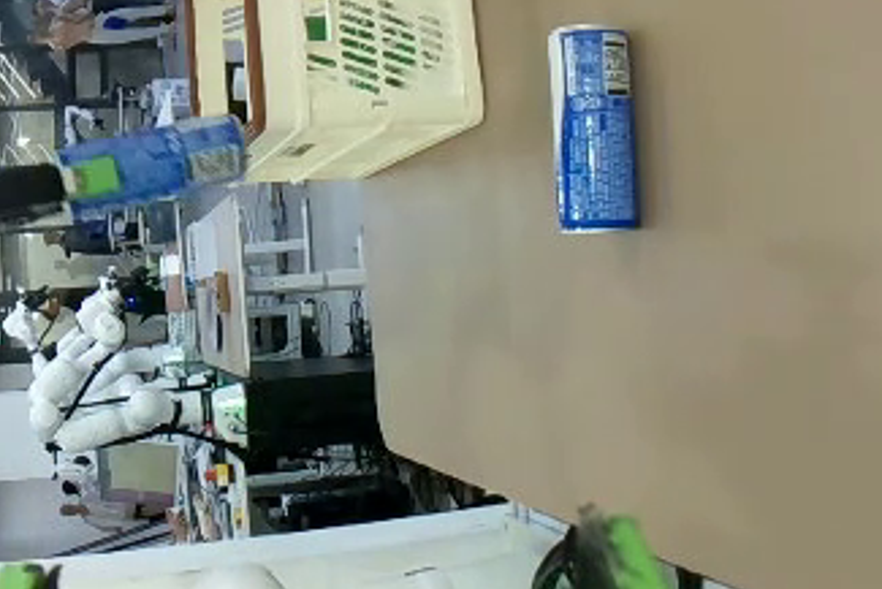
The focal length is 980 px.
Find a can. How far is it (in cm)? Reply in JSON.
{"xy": [587, 52], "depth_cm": 59.2}
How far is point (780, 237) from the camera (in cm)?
48.8
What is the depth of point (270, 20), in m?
0.775
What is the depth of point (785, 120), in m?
0.474
